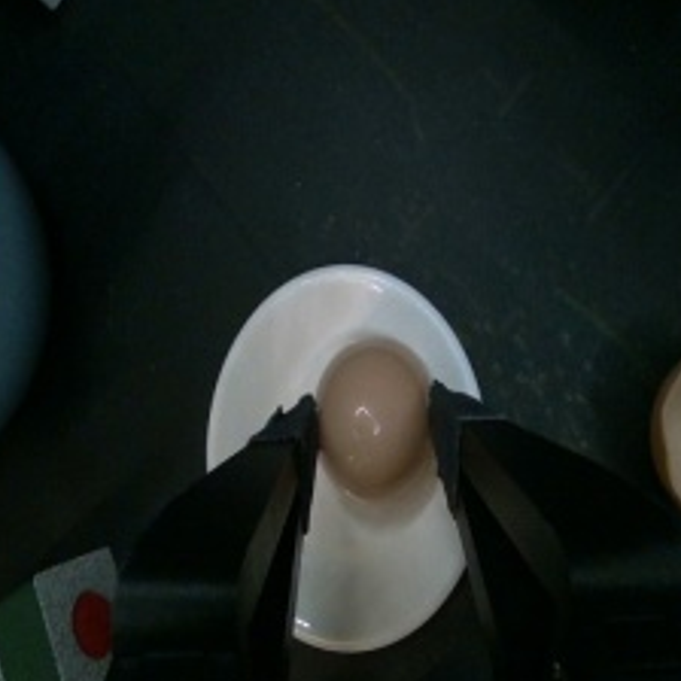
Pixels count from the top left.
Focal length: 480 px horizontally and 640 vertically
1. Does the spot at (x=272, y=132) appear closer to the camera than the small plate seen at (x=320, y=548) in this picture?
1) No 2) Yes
1)
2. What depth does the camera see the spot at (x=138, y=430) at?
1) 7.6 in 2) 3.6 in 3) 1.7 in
1)
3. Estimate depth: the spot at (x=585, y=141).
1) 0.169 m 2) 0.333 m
1)
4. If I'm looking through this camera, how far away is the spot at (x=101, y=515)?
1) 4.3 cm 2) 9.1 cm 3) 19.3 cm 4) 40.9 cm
3)
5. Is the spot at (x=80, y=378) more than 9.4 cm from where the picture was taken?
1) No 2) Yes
2)
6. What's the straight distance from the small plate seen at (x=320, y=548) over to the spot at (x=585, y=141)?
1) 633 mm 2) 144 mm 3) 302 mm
2)
